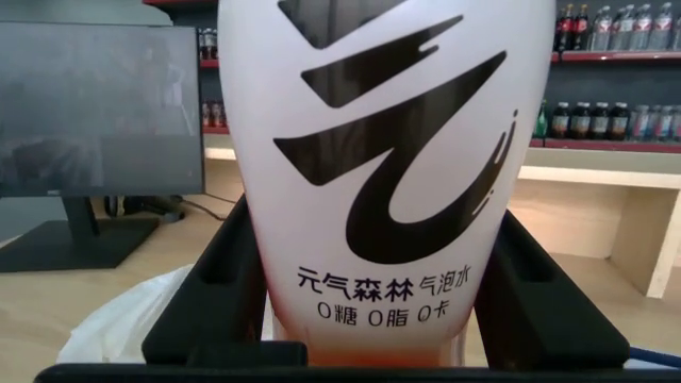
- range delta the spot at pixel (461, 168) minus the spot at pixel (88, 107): -17.6 in
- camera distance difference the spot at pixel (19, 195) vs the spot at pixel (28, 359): 6.7 in
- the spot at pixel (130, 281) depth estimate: 19.9 in
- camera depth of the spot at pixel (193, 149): 20.8 in
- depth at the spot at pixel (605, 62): 65.6 in
